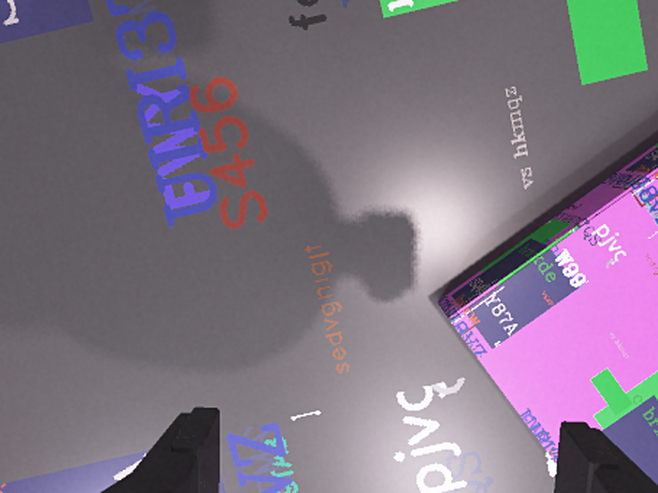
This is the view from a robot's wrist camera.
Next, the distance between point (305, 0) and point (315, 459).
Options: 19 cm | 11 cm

19 cm

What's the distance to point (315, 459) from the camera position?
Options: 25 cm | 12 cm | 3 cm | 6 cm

25 cm

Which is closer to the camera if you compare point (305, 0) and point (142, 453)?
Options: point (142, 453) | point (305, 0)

point (305, 0)

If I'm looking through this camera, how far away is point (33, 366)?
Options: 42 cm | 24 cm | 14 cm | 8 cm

24 cm

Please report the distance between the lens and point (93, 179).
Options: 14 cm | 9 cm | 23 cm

23 cm

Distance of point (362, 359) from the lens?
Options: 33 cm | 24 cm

24 cm

